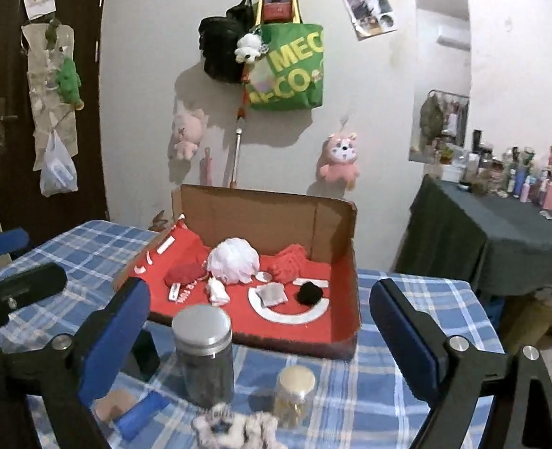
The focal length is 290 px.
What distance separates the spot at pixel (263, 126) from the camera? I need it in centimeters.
134.4
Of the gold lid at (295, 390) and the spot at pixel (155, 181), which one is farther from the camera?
spot at pixel (155, 181)
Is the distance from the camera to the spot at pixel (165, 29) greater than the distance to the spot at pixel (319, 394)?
yes
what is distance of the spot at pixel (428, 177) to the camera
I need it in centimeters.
123.6
